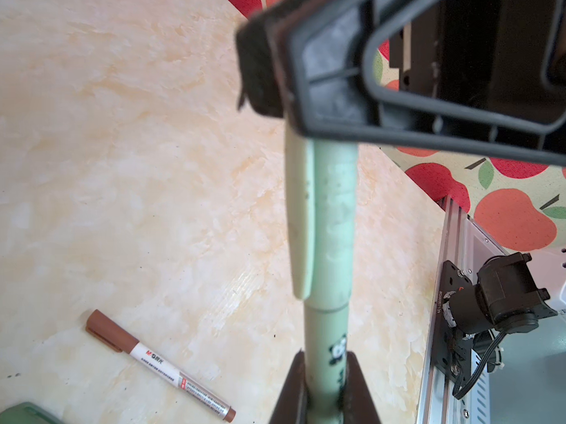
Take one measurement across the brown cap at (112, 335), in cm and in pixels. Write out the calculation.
Actual size ≈ 4.1 cm
Edges: (88, 317), (131, 349)
Size in pixels = √((131 - 88)² + (349 - 317)²) = 54 px
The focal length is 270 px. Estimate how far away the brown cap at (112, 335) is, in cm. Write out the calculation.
Distance = focal length × actual size / size in pixels = 270 × 4.1 / 54 = 20.5 cm
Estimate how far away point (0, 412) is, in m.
0.18
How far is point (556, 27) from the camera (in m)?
0.06
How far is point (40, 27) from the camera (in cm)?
33.0
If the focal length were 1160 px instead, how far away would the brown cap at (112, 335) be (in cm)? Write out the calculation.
Distance = focal length × actual size / size in pixels = 1160 × 4.1 / 54 = 88.1 cm
